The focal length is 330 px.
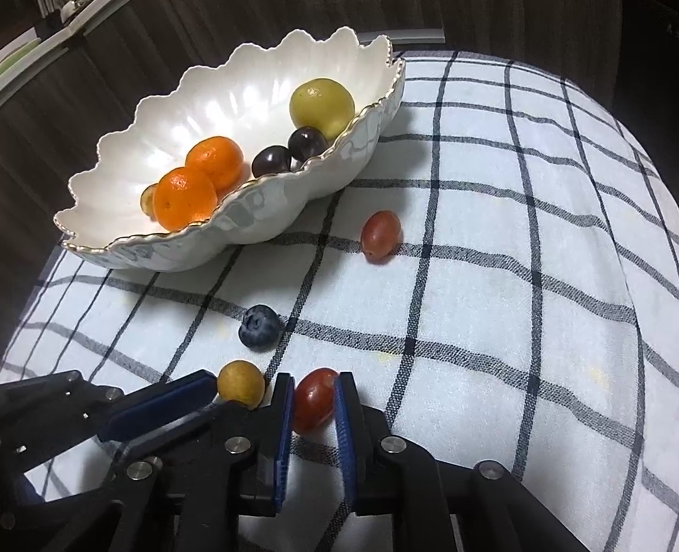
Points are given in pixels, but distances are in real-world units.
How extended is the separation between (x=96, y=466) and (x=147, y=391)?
3.64 inches

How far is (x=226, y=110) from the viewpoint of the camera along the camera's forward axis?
29.5cm

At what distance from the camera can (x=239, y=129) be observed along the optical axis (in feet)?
0.941

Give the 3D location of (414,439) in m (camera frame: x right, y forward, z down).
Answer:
(0.030, 0.114, 0.063)

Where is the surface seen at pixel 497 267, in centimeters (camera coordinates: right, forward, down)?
(7.7, 14.7, -0.5)

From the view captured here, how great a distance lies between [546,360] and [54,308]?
37.2 centimetres

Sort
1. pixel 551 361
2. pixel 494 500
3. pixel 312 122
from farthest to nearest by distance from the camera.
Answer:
pixel 312 122, pixel 551 361, pixel 494 500

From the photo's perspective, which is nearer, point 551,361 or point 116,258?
point 551,361

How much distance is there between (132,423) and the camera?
0.103 meters

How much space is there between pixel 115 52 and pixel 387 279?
1.032 metres

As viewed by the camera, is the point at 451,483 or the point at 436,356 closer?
the point at 451,483

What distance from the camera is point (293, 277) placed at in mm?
176

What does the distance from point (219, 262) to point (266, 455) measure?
0.146 m

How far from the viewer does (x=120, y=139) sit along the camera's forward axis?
0.824ft

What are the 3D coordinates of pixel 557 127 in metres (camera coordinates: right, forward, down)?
(0.171, 0.191, -0.117)

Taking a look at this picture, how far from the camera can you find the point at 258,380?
132 millimetres

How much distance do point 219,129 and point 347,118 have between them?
0.158 metres

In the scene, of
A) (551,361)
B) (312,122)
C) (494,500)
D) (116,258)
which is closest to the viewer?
(494,500)

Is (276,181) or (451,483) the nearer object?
(451,483)

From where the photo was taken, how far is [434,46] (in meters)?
0.545

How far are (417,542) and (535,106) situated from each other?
296 millimetres

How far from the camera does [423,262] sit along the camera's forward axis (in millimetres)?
160

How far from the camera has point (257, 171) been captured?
0.661ft
